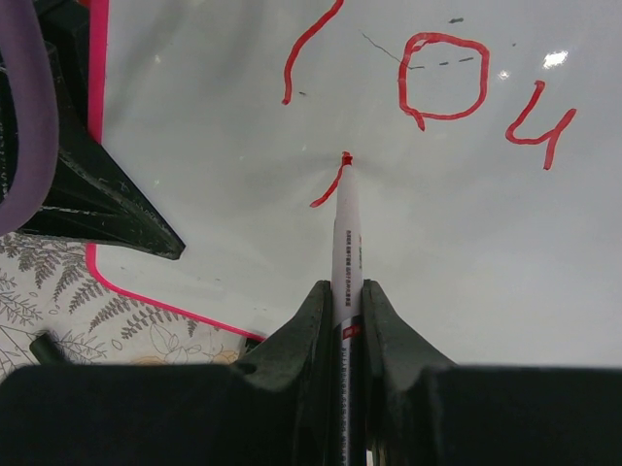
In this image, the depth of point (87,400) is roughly 1.3 in.
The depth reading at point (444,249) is 8.3 in.
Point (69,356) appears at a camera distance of 12.0 in.
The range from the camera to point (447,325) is 10.1 in.
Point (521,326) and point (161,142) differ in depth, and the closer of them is point (161,142).
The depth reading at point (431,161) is 6.8 in.
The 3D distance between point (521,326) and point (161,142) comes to 8.8 in.
